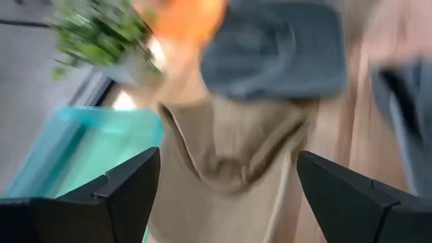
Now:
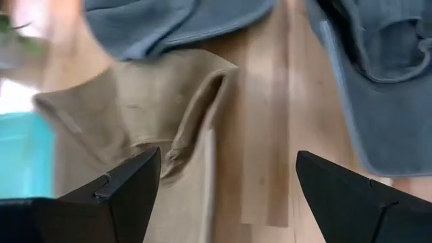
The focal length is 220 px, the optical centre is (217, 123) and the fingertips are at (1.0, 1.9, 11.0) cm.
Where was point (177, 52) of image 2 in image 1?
[265, 101]
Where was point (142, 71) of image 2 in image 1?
[235, 108]
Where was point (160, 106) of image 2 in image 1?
[245, 135]
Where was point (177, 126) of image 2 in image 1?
[253, 152]
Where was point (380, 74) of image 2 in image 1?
out of view
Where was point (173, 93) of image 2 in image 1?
[257, 128]
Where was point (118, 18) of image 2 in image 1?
[223, 69]
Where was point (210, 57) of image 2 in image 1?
[289, 110]
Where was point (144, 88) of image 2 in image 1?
[235, 119]
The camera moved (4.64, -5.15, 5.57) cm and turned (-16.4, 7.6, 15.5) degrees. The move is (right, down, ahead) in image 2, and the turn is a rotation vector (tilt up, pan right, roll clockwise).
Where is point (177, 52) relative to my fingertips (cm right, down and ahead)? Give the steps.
In image 1: (265, 101)
Lens distortion: small
Corrected for the turn = (265, 101) rotated by (16.4, -7.6, -15.5) degrees = (221, 26)
Parallax in x = 221 - 177 = 44 px
Pixels from centre = 221 - 217 = 4 px
Depth = (focal length × move right - pixels from centre × move ahead) / parallax = (220 × 4.64 - 4 × 5.57) / 44 = (1020.8 - 22.28) / 44 = 998.52 / 44 = 22.7 cm
Right of the camera = (x - centre x) × depth / focal length = (177 - 217) × 22.7 / 220 = -4.1 cm
Down from the camera = (y - centre y) × depth / focal length = (52 - 123) × 22.7 / 220 = -7.3 cm
Offset = (right, down, depth) - fingertips = (-4.1, -7.3, 22.7) - (1.0, 1.9, 11.0) = (-5.1, -9.2, 11.7) cm
Between the fingers? no
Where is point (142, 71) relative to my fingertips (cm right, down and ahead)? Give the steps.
In image 1: (235, 108)
Lens distortion: small
Corrected for the turn = (235, 108) rotated by (16.4, -7.6, -15.5) degrees = (192, 42)
Parallax in x = 192 - 142 = 50 px
Pixels from centre = 192 - 217 = -25 px
Depth = (focal length × move right - pixels from centre × move ahead) / parallax = (220 × 4.64 - (-25) × 5.57) / 50 = (1020.8 - (-139.25)) / 50 = 1160.05 / 50 = 23.2 cm
Right of the camera = (x - centre x) × depth / focal length = (142 - 217) × 23.2 / 220 = -7.9 cm
Down from the camera = (y - centre y) × depth / focal length = (71 - 123) × 23.2 / 220 = -5.5 cm
Offset = (right, down, depth) - fingertips = (-7.9, -5.5, 23.2) - (1.0, 1.9, 11.0) = (-8.9, -7.4, 12.2) cm
Between the fingers? no
